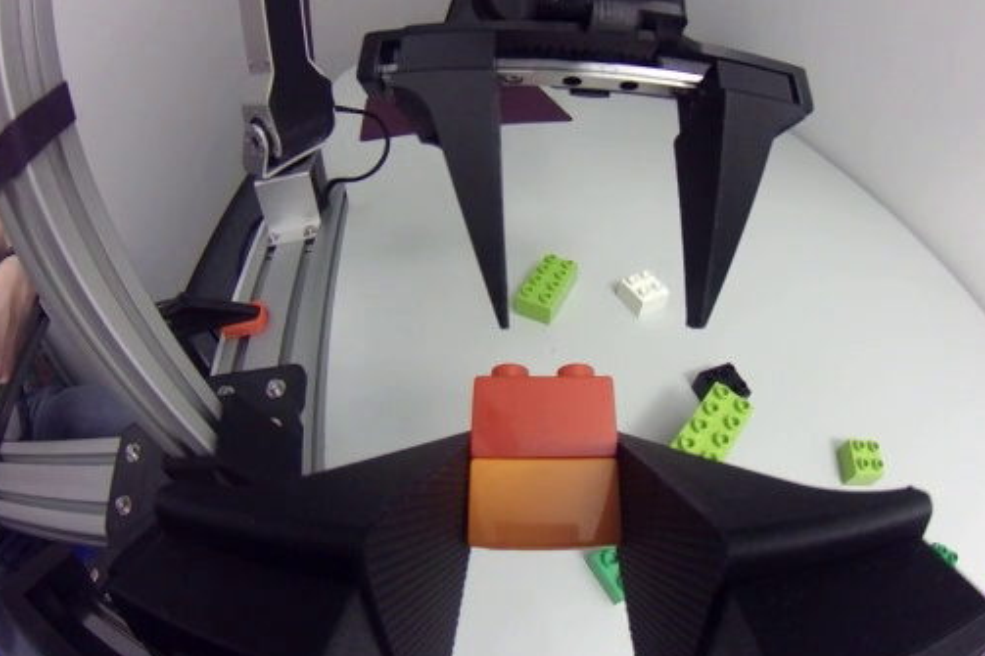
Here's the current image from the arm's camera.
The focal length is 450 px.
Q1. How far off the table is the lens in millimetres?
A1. 260 millimetres.

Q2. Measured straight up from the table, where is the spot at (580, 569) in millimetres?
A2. 0 millimetres.

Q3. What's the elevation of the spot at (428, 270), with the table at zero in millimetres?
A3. 0 millimetres.

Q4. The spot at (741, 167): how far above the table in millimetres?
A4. 211 millimetres.

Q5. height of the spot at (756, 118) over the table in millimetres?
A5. 225 millimetres.

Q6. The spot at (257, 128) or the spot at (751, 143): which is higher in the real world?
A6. The spot at (751, 143).

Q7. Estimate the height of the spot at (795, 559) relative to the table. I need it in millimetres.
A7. 215 millimetres.

